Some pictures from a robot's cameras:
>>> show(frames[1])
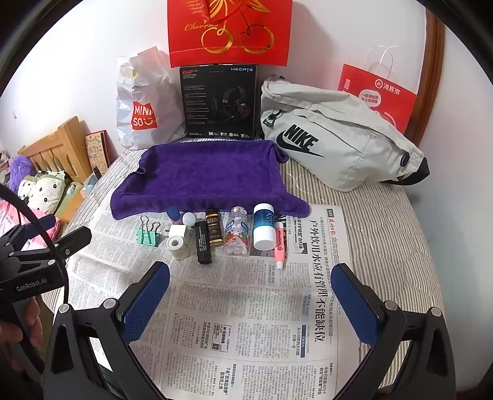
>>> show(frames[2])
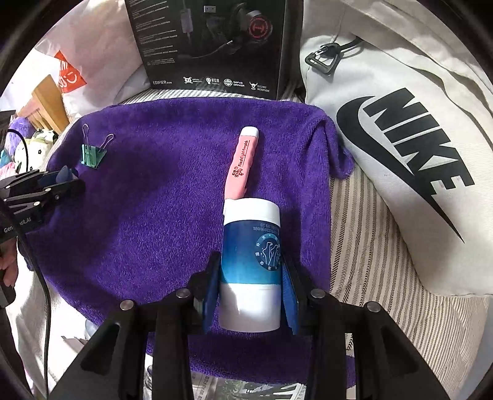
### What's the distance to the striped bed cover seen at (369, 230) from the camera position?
About 14.2 centimeters.

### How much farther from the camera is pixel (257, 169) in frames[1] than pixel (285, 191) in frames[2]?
28.9 centimeters.

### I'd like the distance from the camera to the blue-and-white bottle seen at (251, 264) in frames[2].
About 9.5 centimeters.

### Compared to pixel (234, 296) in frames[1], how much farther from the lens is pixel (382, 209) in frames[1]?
About 13.5 centimeters.

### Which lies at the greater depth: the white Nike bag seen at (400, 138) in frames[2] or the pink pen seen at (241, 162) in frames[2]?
The pink pen.

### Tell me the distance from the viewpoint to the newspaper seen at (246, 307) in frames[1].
About 23.5 centimeters.

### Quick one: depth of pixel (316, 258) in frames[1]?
About 29.6 centimeters.

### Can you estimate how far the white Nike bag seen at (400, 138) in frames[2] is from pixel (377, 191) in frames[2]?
About 7.2 centimeters.

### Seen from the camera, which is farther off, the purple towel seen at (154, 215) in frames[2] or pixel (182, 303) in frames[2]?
The purple towel seen at (154, 215) in frames[2].

